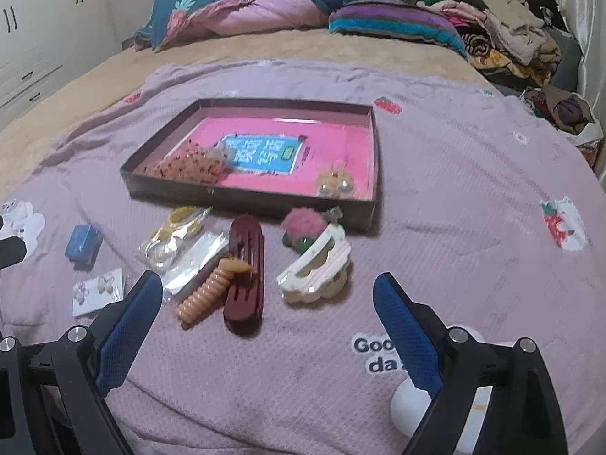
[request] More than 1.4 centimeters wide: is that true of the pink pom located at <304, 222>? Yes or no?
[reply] Yes
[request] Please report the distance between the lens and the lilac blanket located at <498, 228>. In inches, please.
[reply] 9.2 inches
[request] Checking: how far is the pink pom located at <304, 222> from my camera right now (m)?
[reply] 0.246 meters
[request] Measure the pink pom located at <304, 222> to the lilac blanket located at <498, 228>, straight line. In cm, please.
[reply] 22.5 centimeters
